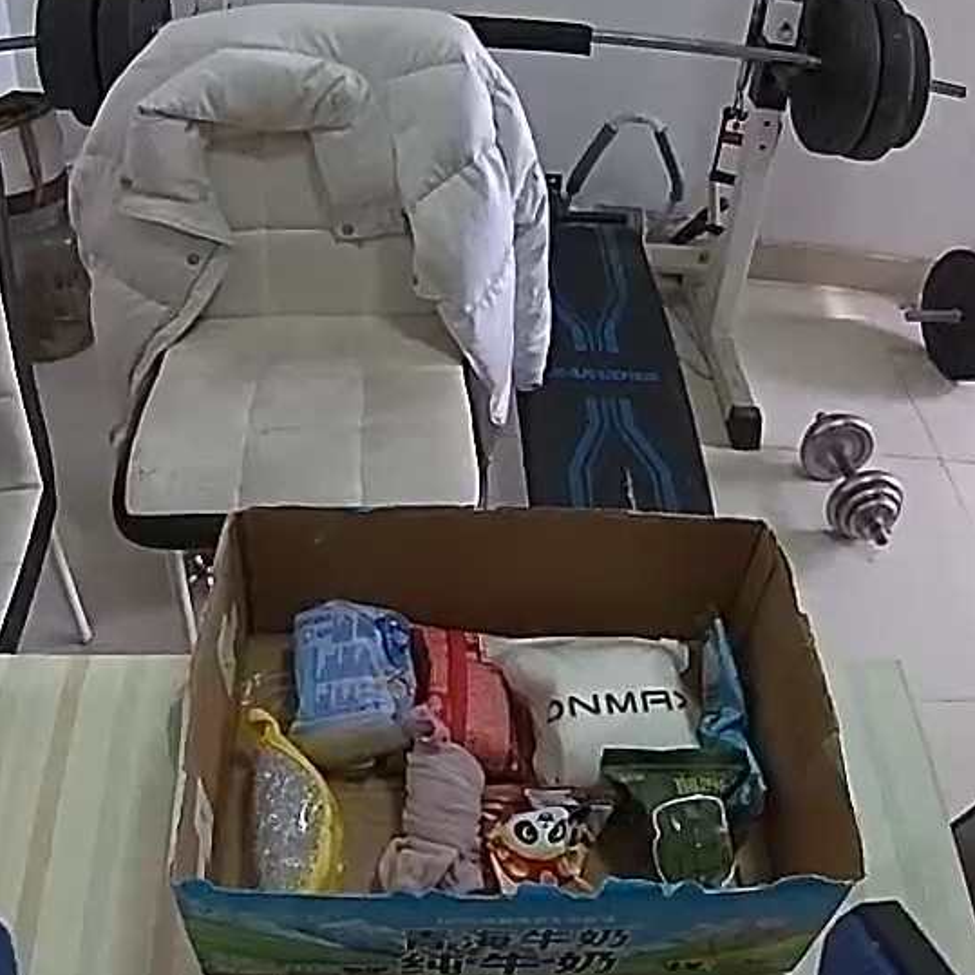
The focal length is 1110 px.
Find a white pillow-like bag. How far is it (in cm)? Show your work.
Location: (594, 711)
Endpoints: (527, 714), (697, 709)
Size in pixels = sqrt((697 - 527)**2 + (714 - 709)**2) = 170 px
Real size ~ 10.1 cm
Distance from the camera = focal length * real size / size in pixels = 1110 * 10.1 / 170 = 65.9 cm
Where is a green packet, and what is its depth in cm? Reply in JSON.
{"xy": [691, 818], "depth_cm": 58.0}
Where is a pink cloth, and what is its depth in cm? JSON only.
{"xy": [436, 818], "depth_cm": 60.0}
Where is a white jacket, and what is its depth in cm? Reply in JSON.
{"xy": [454, 158], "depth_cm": 131.9}
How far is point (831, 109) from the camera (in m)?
1.68
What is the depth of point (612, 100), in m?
2.03
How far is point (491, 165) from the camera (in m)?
1.33
